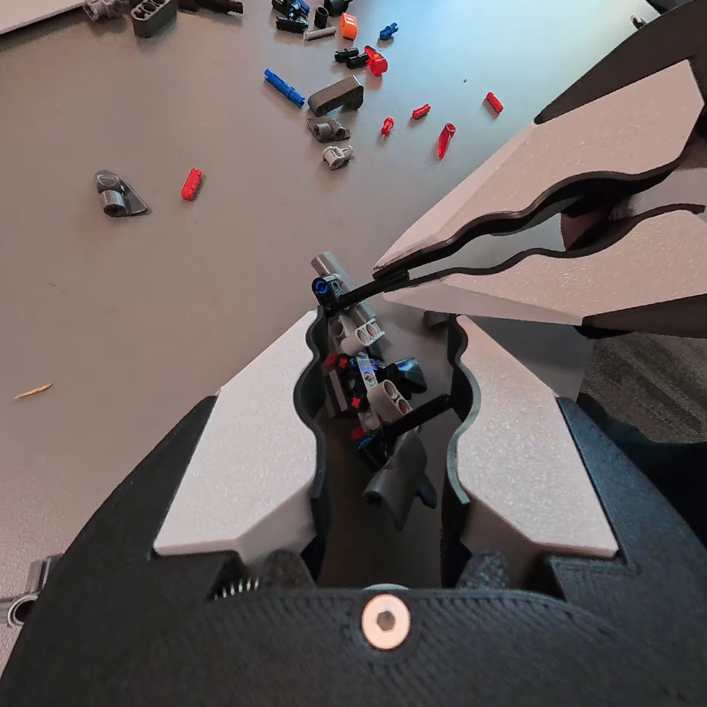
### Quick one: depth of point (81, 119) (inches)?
Approx. 7in

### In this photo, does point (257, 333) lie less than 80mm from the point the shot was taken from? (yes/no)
No

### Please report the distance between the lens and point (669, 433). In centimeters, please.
Approx. 122cm

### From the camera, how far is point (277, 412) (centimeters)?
Approx. 9cm

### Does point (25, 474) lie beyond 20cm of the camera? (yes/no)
No

